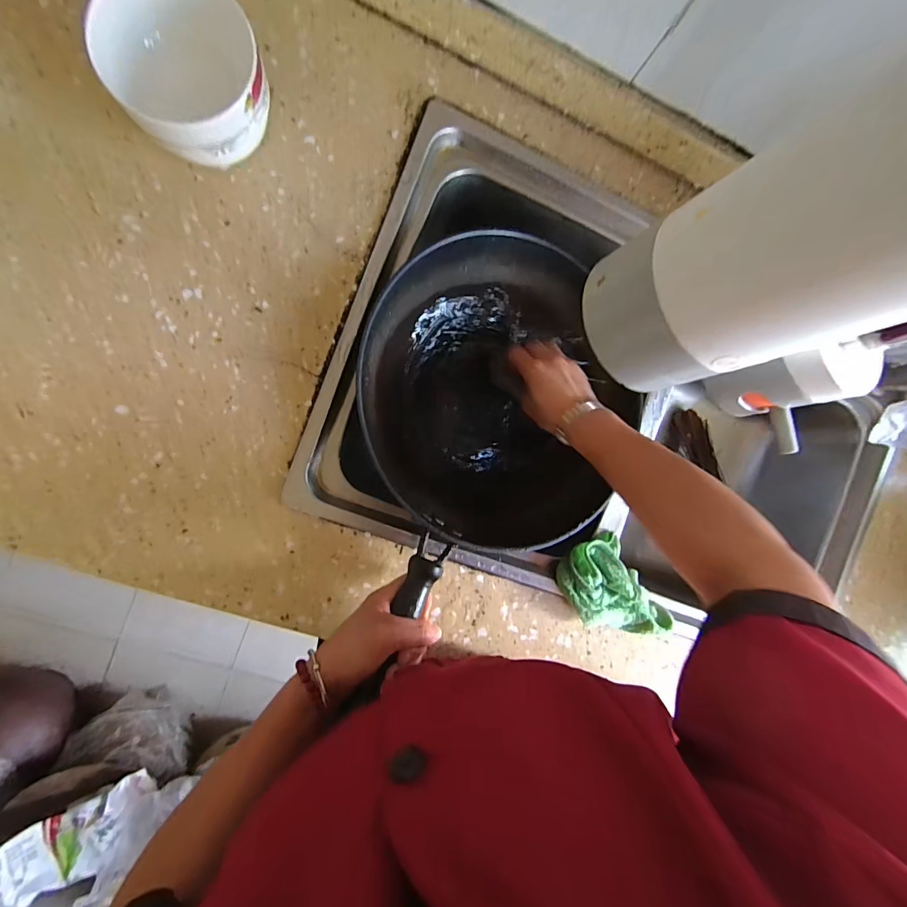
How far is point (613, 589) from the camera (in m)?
0.464
